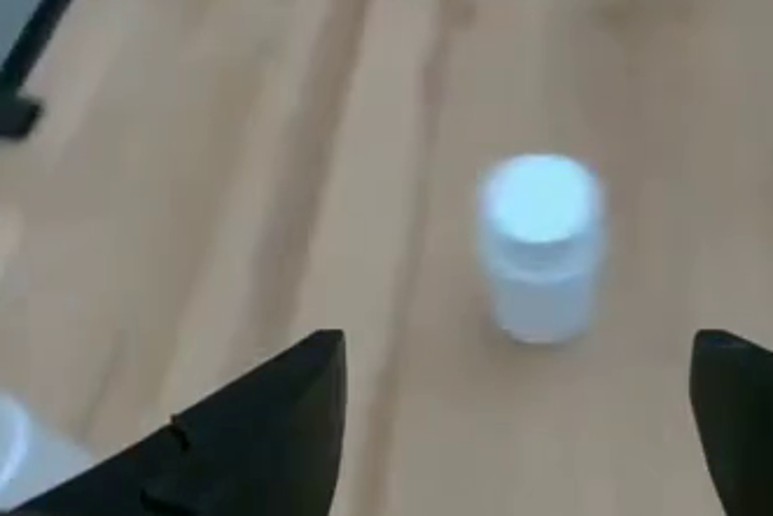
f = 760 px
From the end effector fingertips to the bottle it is 0.130m.
